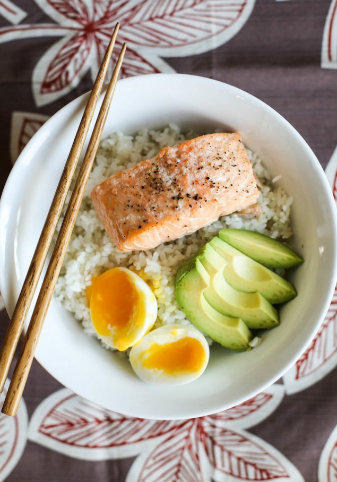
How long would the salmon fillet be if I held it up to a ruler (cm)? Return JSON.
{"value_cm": 10.3}
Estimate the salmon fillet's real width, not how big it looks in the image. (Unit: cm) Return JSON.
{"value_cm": 5.5}
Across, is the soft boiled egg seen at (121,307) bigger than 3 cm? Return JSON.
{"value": true}
